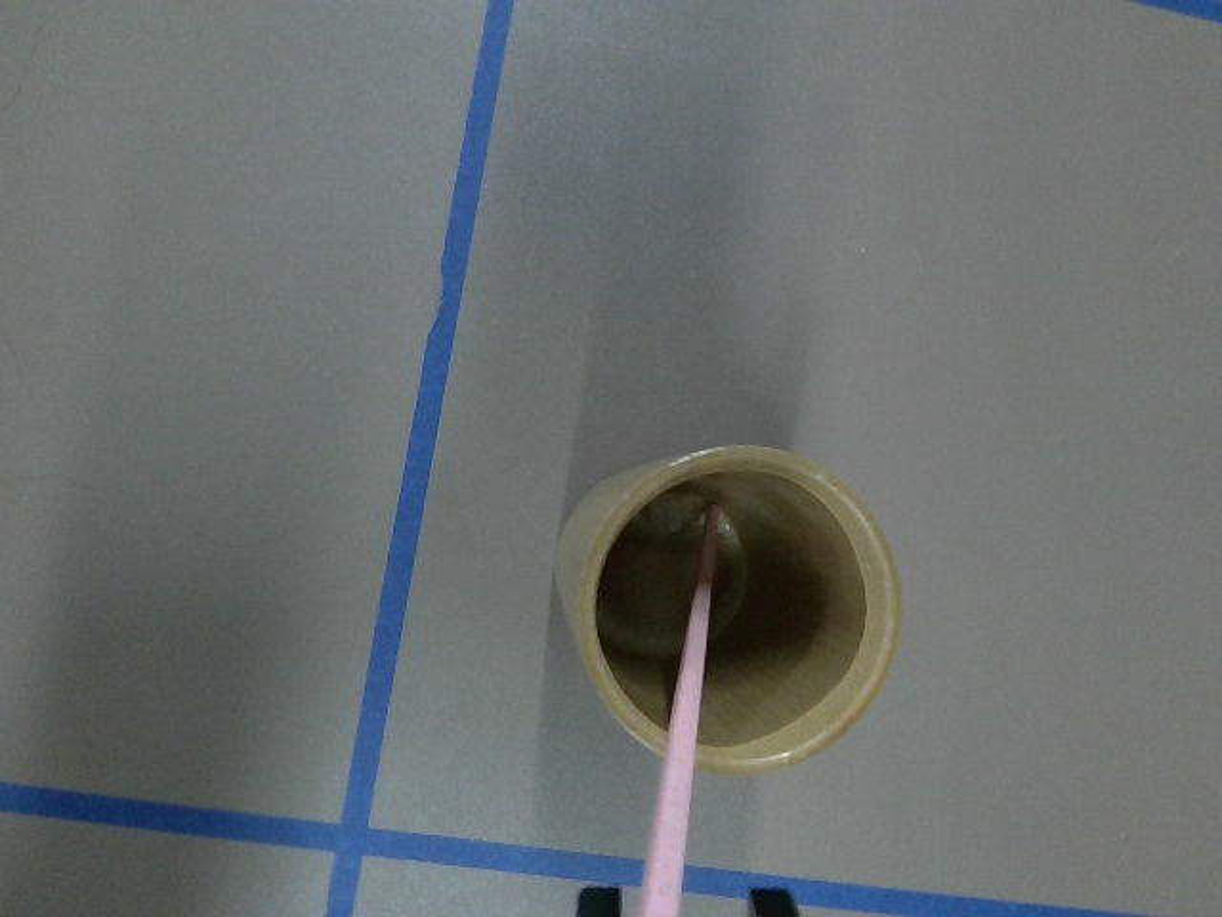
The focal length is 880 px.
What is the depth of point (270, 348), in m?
0.335
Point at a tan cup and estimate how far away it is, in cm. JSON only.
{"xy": [881, 593], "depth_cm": 22.5}
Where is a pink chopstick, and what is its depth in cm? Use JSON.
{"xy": [692, 669], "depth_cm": 23.4}
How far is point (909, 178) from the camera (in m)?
0.371
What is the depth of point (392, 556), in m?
0.335
